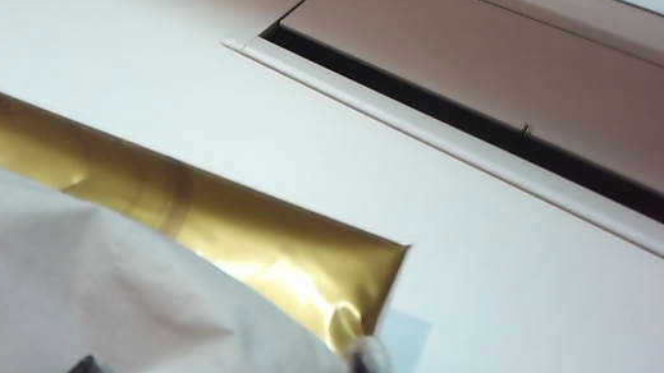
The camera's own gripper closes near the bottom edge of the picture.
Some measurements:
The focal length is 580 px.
### Looking down the gripper's axis, how far ahead of the tips is the white tissue?
about 2.5 cm

### For this frame, decide whether the end effector is aligned with the white tissue to within 3 cm. (yes/no)
no

